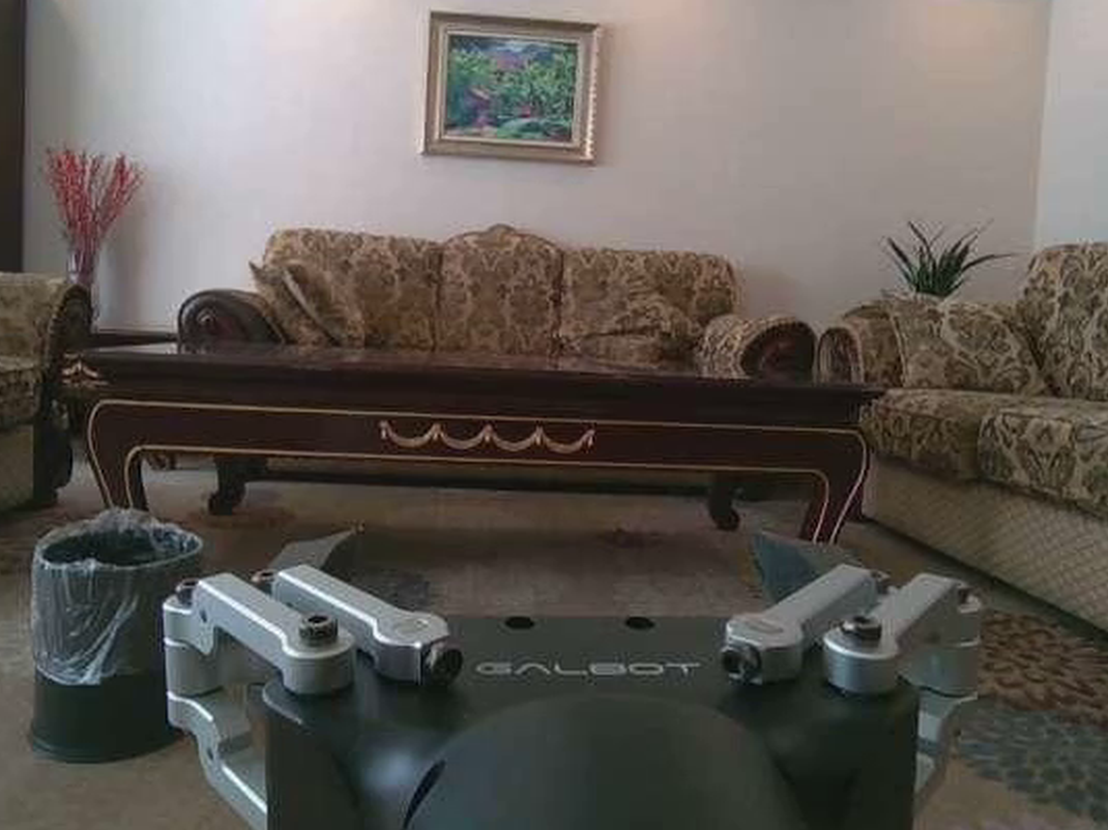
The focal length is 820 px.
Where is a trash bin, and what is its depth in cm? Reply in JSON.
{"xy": [108, 570], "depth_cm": 105.9}
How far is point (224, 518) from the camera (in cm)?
234.2
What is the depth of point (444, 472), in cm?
274.2
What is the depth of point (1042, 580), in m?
1.797
